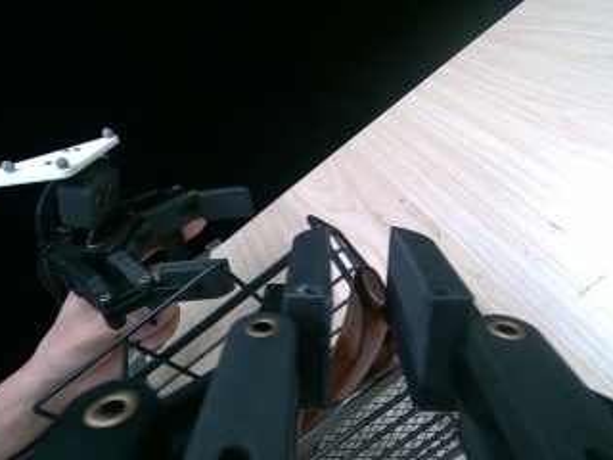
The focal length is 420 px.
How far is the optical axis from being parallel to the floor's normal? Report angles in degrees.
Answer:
50
